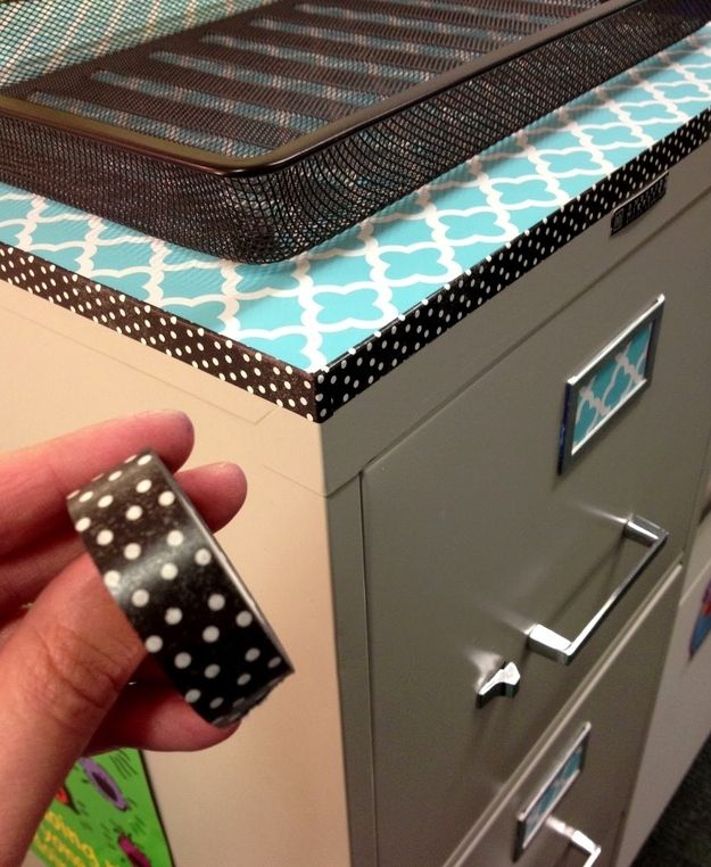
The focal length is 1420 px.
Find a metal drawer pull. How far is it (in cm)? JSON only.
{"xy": [577, 644], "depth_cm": 56.5}
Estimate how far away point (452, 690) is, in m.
0.536
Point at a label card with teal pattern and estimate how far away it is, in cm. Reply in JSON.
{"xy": [609, 384], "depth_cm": 55.1}
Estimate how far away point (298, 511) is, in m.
0.440
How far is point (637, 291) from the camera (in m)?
0.546
